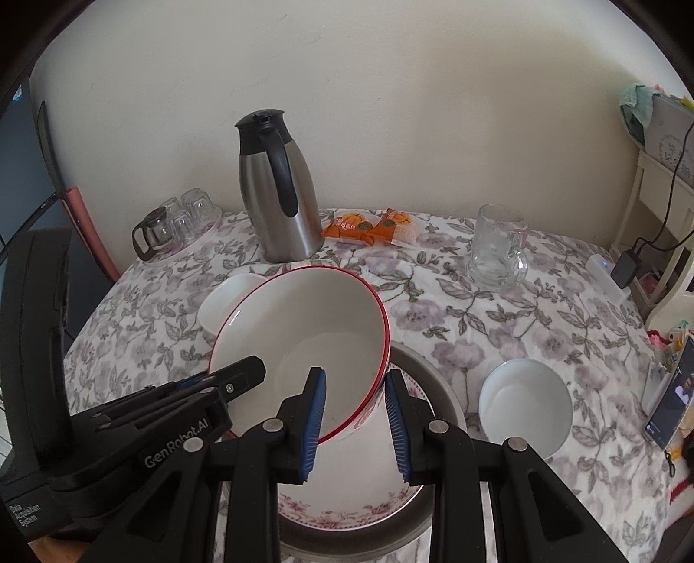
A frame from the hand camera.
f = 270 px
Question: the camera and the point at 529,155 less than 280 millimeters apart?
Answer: no

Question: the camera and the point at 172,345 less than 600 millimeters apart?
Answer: yes

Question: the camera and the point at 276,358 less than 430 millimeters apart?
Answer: yes

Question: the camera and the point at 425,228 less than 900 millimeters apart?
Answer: yes

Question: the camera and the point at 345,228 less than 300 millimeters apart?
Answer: no

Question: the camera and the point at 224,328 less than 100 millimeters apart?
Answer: no

